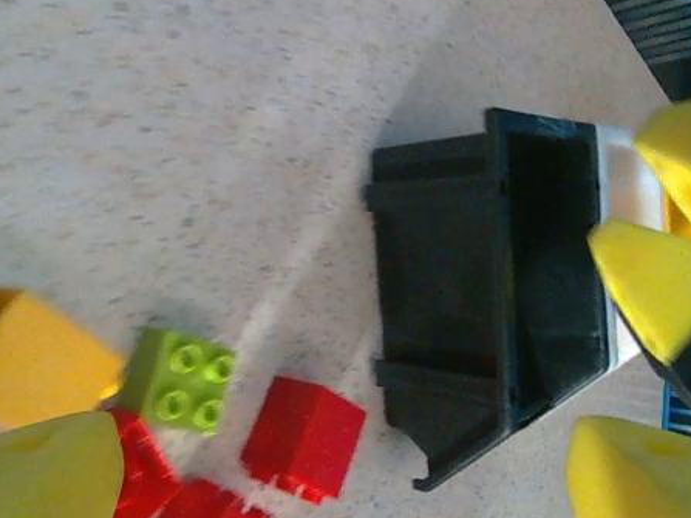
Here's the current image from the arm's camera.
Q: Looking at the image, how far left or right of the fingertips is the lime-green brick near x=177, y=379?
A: 0.057 meters left
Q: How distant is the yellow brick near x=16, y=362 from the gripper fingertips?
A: 0.109 meters
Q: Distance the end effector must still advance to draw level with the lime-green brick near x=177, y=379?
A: 0.092 meters
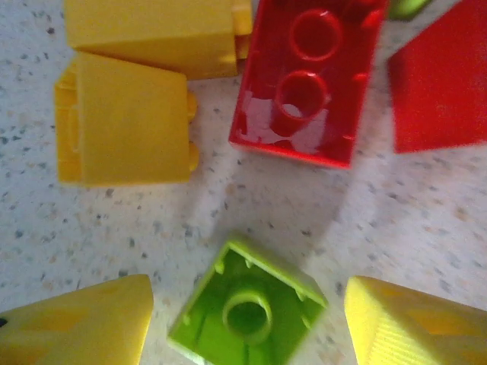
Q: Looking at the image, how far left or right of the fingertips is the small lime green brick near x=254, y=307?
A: 0.002 meters right
